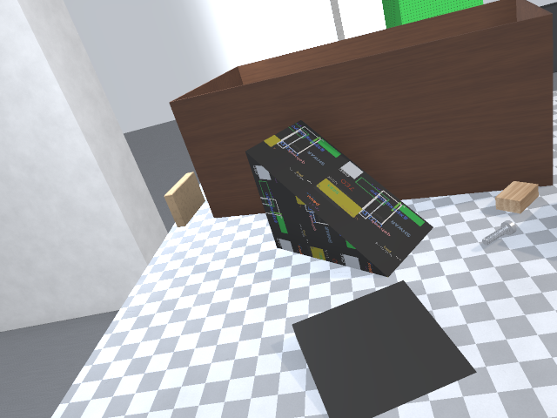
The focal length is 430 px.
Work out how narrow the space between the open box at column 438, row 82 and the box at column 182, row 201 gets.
35mm

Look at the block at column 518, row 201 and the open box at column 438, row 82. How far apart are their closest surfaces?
7mm

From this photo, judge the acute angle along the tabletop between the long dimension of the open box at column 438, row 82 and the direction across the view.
19 degrees

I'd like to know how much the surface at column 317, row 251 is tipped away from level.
90 degrees

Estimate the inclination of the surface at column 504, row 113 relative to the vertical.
0 degrees

